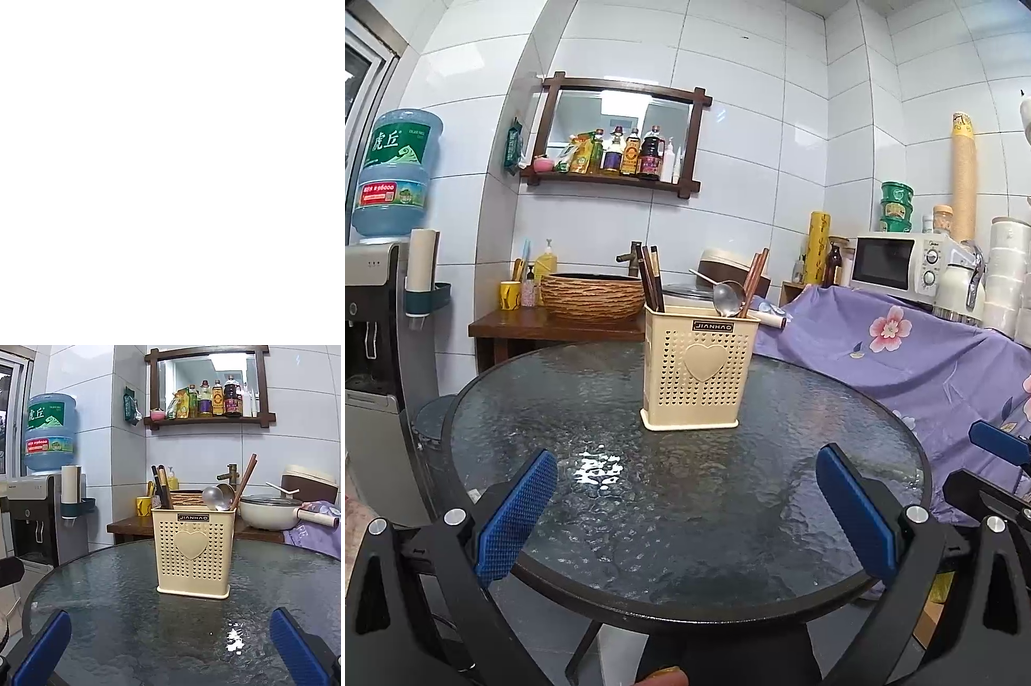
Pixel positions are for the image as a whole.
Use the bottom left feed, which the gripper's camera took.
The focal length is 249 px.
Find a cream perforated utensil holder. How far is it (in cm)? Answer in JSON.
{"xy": [194, 551], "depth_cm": 42.5}
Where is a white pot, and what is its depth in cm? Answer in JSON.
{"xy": [267, 513], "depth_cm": 93.4}
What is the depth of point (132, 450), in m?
1.352
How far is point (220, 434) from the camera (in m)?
1.341
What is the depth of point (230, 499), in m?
0.433
